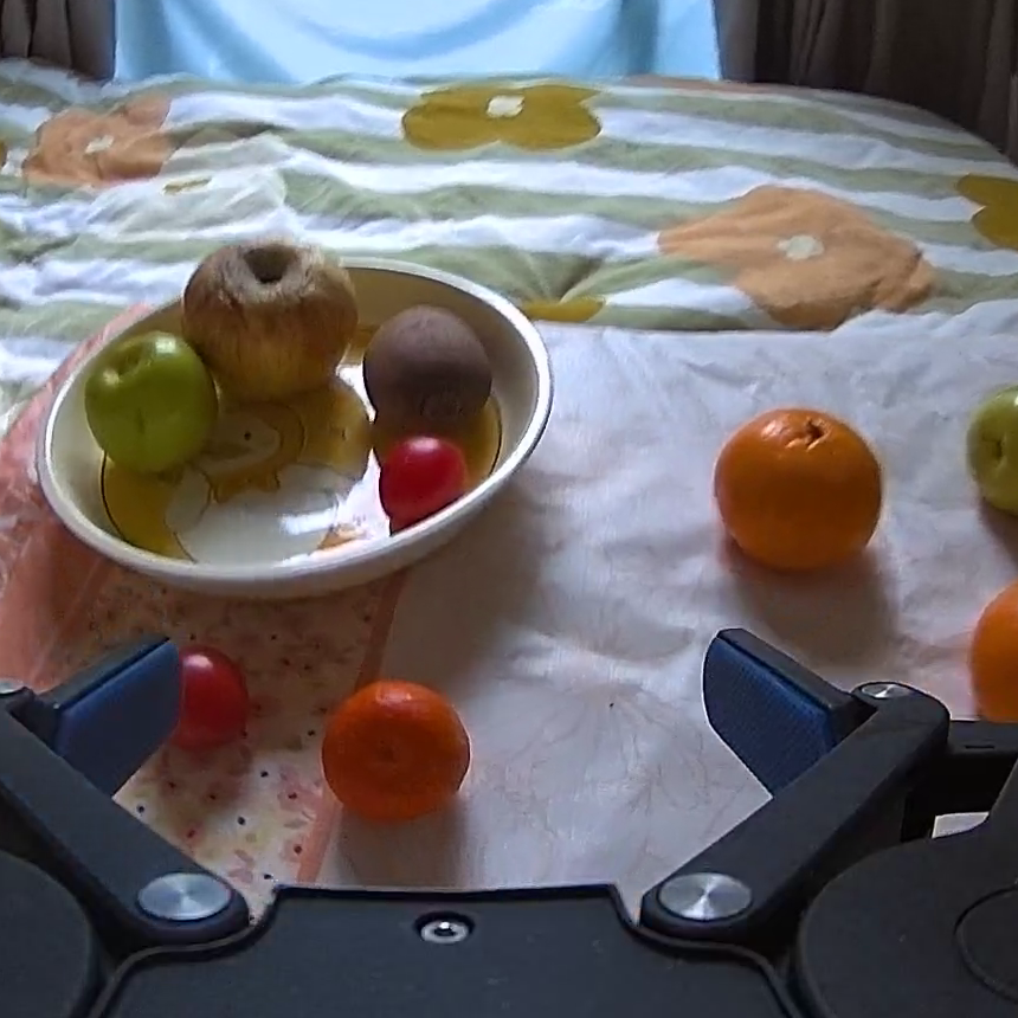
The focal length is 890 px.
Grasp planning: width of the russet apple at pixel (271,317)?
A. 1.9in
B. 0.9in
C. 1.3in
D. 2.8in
D. 2.8in
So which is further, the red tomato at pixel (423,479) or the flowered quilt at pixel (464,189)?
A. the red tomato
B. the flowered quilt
B. the flowered quilt
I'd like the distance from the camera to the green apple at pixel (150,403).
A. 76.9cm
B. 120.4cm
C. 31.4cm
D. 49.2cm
C. 31.4cm
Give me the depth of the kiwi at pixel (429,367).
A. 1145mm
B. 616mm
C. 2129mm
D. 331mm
D. 331mm
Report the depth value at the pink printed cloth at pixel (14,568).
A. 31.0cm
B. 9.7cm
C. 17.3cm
A. 31.0cm
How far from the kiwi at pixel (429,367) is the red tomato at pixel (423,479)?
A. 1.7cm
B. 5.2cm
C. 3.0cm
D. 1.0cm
B. 5.2cm
